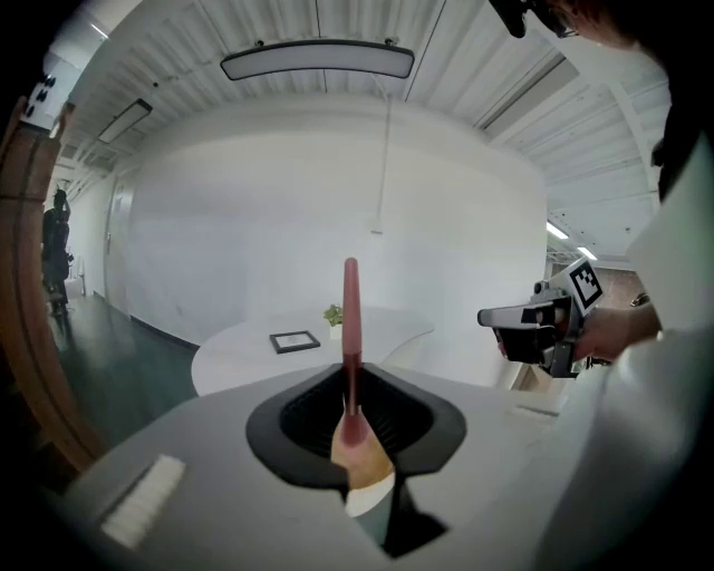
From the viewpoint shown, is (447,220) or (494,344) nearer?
(447,220)

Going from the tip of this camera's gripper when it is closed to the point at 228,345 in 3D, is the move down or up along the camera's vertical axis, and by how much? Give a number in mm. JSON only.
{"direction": "down", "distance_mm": 149}

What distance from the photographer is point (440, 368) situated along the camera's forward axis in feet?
4.371

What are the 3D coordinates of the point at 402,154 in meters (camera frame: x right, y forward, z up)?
(0.390, 1.125, 1.022)

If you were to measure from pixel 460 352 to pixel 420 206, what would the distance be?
132.6 centimetres

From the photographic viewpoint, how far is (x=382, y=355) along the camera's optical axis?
555mm

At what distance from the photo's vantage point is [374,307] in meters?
1.235

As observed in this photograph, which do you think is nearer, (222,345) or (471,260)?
(222,345)

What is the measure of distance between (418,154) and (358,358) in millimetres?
1595

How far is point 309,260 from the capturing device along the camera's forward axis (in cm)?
118.2

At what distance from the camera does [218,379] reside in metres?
0.303

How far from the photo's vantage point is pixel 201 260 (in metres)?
1.141

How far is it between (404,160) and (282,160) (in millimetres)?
958

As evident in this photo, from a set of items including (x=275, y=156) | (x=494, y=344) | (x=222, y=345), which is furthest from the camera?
(x=494, y=344)

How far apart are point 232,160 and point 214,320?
4.593 ft

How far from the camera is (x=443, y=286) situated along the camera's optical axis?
1247mm

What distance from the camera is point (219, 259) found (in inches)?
45.25

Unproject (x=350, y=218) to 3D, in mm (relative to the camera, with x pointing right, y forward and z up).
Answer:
(-17, 1164, 463)

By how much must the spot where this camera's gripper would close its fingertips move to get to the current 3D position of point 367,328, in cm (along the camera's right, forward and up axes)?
(6.1, 68.3, -17.1)

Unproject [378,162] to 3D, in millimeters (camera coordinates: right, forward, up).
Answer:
(196, 1127, 925)

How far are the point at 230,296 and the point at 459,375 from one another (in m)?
2.182

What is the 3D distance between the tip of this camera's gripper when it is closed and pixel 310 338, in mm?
533

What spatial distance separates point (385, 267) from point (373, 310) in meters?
0.330

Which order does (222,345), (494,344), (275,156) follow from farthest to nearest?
(494,344) > (275,156) > (222,345)

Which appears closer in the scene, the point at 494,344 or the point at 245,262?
the point at 245,262

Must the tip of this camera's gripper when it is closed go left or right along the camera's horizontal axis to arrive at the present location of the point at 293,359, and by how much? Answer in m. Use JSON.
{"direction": "left", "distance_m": 0.185}

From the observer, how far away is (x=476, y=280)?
1.259 metres
